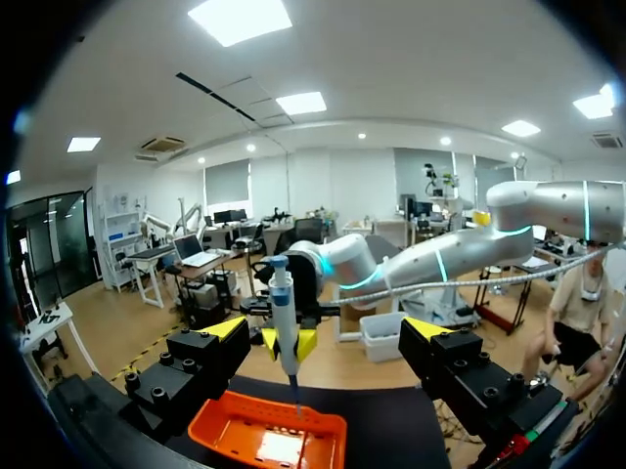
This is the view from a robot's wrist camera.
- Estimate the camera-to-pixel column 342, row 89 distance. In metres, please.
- 2.03 meters
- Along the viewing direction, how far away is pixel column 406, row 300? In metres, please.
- 2.14 meters
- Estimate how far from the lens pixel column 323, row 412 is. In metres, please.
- 0.37 meters
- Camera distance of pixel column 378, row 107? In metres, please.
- 2.54 meters
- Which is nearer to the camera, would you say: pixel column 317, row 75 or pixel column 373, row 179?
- Pixel column 317, row 75
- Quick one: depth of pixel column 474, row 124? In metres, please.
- 2.41 meters
